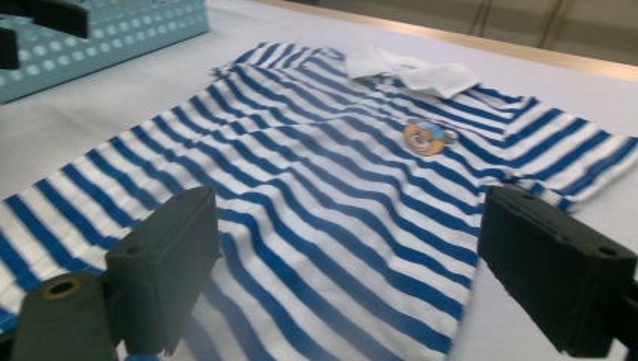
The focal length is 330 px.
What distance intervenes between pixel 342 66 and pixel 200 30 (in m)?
0.240

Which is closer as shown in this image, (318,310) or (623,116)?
(318,310)

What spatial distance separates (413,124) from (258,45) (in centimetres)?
25.8

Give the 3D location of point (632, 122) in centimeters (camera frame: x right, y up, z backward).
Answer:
(25.9, 4.7, -26.8)

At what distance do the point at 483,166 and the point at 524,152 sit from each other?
4.0 centimetres

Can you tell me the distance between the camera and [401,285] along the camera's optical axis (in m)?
0.166

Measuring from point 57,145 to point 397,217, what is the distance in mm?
286

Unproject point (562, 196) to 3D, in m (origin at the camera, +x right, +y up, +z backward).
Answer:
(0.151, -0.010, -0.201)

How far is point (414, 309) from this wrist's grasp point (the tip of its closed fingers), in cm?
8.0

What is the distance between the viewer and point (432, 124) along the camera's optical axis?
260mm

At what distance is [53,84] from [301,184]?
0.328 meters

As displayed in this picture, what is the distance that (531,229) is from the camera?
0.249ft

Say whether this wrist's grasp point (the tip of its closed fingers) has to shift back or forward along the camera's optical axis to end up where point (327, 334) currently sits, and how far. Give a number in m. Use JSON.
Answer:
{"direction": "forward", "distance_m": 0.037}

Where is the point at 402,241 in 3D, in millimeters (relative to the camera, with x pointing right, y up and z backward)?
(48, -35, -187)

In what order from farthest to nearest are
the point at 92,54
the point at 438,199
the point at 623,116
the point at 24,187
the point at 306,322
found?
the point at 92,54 → the point at 623,116 → the point at 24,187 → the point at 438,199 → the point at 306,322

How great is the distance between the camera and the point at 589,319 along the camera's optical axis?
0.063m

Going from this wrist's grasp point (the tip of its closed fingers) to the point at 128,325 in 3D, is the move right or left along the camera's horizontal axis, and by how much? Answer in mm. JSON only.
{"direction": "left", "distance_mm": 46}

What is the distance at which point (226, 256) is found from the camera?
0.542 ft

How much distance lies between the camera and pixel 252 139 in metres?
0.263

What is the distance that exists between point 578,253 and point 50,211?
10.94 inches

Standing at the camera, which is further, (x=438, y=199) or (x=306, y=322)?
(x=438, y=199)

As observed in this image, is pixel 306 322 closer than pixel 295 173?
Yes

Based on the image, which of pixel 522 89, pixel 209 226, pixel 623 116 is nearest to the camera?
pixel 209 226

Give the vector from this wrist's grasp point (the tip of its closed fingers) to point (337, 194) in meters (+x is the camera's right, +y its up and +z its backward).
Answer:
(0.004, -0.004, -0.104)

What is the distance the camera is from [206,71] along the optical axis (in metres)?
0.374

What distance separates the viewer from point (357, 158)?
241mm

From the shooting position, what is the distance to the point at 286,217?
20.0cm
